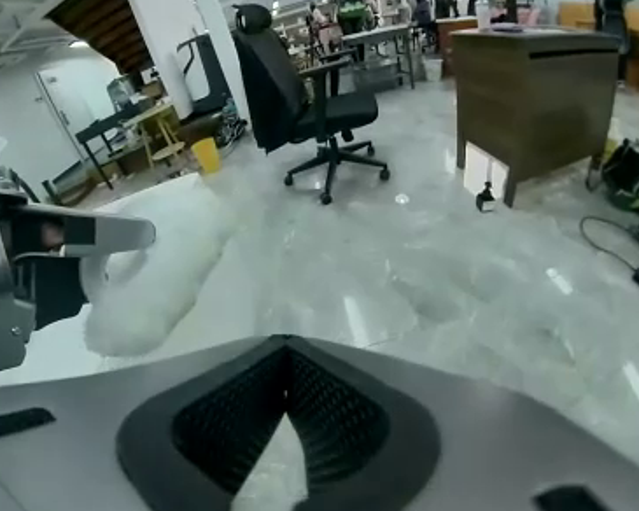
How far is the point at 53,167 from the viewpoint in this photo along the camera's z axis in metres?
3.083

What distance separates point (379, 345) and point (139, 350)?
0.771m

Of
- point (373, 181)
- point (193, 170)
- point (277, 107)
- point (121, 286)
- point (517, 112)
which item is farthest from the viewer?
point (193, 170)

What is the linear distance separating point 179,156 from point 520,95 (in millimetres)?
3273

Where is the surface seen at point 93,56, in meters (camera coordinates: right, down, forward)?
(-4.933, -4.250, 3.524)

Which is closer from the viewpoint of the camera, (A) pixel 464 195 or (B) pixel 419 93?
(A) pixel 464 195

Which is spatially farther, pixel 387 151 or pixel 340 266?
pixel 387 151

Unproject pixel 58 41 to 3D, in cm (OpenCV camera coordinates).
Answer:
(-475.5, -379.5, 244.0)

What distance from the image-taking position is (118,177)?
3.193 metres

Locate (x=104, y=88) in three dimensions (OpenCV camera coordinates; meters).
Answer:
(-4.738, -3.584, 3.952)

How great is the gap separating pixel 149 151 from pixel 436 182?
277.7 cm

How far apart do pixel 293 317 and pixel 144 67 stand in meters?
4.431

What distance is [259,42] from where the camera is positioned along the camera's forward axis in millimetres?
1059

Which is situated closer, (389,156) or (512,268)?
(512,268)

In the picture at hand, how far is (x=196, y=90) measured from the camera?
116.25 inches

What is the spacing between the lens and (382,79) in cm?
282.5

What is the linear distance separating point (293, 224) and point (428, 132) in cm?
131.3

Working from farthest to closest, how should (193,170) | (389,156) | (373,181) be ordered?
(193,170), (389,156), (373,181)

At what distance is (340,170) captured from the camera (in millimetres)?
1695

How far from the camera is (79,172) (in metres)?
3.223

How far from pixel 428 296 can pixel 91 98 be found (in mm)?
6697

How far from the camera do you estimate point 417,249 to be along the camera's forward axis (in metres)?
1.088

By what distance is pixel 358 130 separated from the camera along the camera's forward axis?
214.5 centimetres
